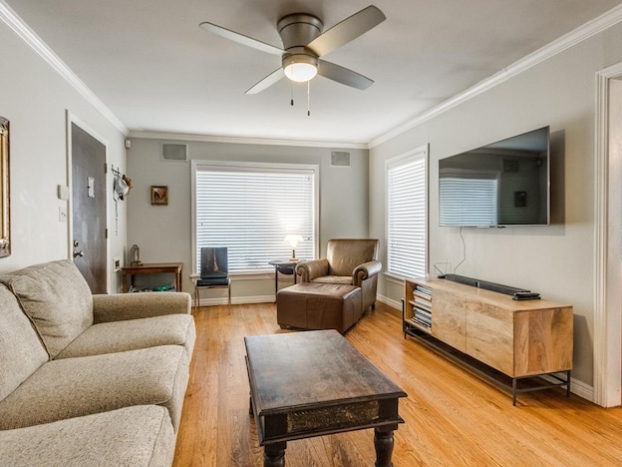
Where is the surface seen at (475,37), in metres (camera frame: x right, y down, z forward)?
(1.09, -1.30, 2.34)

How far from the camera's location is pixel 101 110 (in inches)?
144

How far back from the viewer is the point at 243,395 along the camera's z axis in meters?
2.41

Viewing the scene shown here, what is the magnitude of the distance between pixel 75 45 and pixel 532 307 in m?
3.53

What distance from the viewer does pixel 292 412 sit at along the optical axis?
1371 mm

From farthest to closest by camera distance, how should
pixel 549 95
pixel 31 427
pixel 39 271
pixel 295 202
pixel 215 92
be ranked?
pixel 295 202, pixel 215 92, pixel 549 95, pixel 39 271, pixel 31 427

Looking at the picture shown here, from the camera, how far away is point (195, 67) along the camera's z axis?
9.11ft

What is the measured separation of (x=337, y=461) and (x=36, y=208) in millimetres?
2434

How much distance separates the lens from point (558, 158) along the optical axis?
247 centimetres

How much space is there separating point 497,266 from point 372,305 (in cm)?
199

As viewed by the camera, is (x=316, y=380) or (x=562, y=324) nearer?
(x=316, y=380)

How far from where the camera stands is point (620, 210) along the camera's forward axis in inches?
85.5

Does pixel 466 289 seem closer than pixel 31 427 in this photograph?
No

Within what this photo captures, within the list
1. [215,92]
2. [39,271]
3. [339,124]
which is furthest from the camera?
[339,124]

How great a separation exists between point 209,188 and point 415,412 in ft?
12.8

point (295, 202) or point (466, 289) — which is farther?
point (295, 202)

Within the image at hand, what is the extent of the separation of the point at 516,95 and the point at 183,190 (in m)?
4.02

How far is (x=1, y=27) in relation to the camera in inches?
79.5

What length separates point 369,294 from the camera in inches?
173

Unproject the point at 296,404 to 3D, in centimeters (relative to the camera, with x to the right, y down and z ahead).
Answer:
(-6, 66, 138)

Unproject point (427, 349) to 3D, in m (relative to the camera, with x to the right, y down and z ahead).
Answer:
(1.06, 1.06, 3.25)

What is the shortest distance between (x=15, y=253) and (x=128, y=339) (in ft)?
2.90

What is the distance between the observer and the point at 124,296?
259 cm
